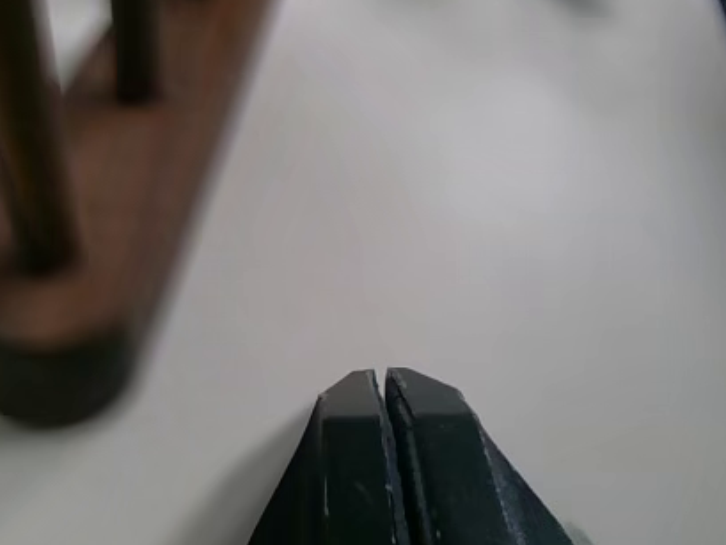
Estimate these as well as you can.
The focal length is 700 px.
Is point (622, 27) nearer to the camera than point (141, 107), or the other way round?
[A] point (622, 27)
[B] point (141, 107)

B

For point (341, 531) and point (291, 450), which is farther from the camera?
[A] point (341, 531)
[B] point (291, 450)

B

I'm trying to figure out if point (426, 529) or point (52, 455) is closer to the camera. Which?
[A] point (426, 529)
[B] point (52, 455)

A

